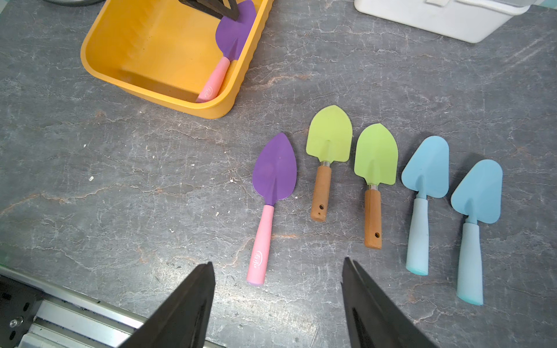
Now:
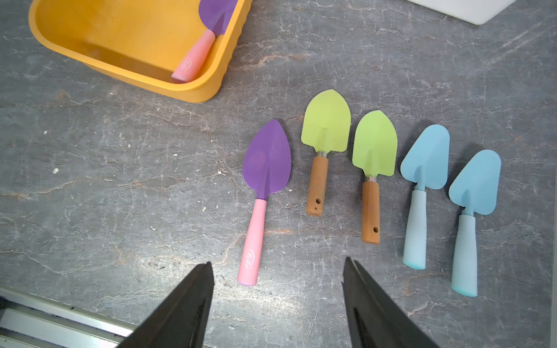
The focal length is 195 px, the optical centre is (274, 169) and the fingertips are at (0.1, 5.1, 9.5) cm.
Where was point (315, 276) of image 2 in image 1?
[320, 280]
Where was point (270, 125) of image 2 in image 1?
[278, 137]
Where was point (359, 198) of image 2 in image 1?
[362, 205]
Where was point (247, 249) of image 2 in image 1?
[256, 251]
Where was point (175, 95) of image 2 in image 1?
[195, 113]
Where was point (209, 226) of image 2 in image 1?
[222, 229]
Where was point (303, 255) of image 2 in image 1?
[309, 259]
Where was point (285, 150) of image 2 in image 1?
[291, 160]
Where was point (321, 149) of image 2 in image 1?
[325, 159]
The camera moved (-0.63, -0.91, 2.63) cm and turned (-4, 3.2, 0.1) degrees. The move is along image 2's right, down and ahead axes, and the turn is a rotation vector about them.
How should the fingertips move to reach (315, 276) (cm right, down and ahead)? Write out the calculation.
Same point in image 1: (320, 280)
Lens distortion: small
Corrected for the turn = (320, 280) rotated by (4, -3.2, -0.1) degrees = (307, 261)
Parallax in y = 261 - 276 = -15 px
Pixels from centre = 261 - 169 = 92 px
Depth = (focal length × move down - pixels from centre × move ahead) / parallax = (195 × (-0.91) - 92 × 2.63) / (-15) = (-177.45 - 241.96) / (-15) = -419.41 / (-15) = 28.0 cm
Right of the camera ≈ 5.9 cm
Down from the camera ≈ 14.5 cm
From the fingertips = (right, down, depth) - fingertips = (5.9, 14.5, 28.0) - (0.1, 5.1, 9.5) = (5.8, 9.4, 18.5) cm
Between the fingers? no
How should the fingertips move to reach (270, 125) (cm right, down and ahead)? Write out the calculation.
Same point in image 1: (278, 137)
Lens distortion: small
Corrected for the turn = (278, 137) rotated by (4, -3.2, -0.1) degrees = (267, 123)
Parallax in x = 267 - 270 = -3 px, too small to triangulate
Depth ≈ 29.7 cm
Right of the camera ≈ -0.6 cm
Down from the camera ≈ -6.3 cm
From the fingertips = (right, down, depth) - fingertips = (-0.6, -6.3, 29.7) - (0.1, 5.1, 9.5) = (-0.7, -11.4, 20.2) cm
Between the fingers? no
